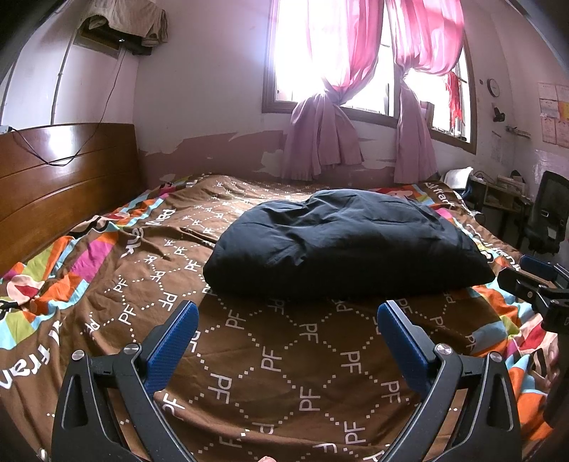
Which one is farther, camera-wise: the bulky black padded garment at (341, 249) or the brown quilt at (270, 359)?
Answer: The bulky black padded garment.
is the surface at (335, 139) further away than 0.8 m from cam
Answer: Yep.
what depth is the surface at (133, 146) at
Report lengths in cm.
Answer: 105.0 cm.
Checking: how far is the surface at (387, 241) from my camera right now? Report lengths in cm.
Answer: 29.6 cm.
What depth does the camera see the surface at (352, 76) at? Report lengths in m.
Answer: 1.027 m.
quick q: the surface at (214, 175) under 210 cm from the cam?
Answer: Yep.
